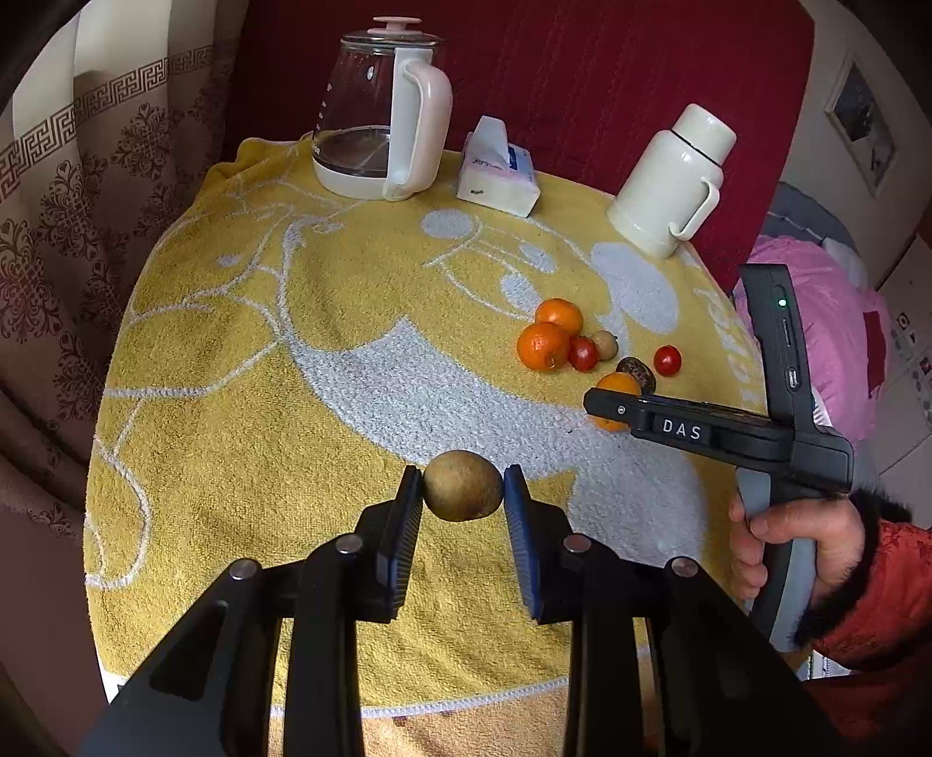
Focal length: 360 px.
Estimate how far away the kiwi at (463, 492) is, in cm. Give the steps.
Actual size ≈ 2.5 cm
Opposite edges: (463, 450), (463, 520)
Size in pixels = 520 − 450 = 70 px
Distance from the camera = focal length × actual size ÷ size in pixels = 360 × 2.5 ÷ 70 = 12.9 cm
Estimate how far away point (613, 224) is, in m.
0.476
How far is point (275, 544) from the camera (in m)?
0.164
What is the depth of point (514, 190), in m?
0.372
